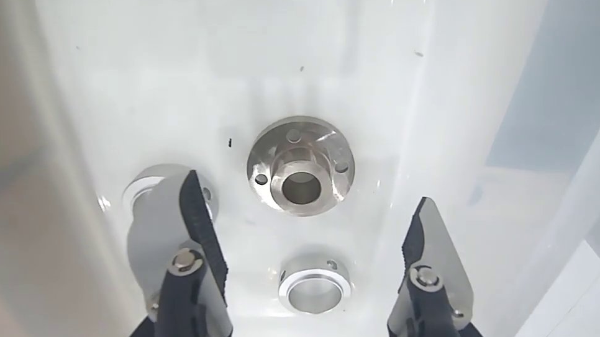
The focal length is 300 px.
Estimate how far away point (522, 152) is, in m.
0.16
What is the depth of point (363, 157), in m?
0.16
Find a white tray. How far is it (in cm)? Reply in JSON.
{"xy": [107, 22], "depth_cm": 12.4}
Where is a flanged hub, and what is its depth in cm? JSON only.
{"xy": [300, 174], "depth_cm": 14.4}
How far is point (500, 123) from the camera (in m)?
0.15
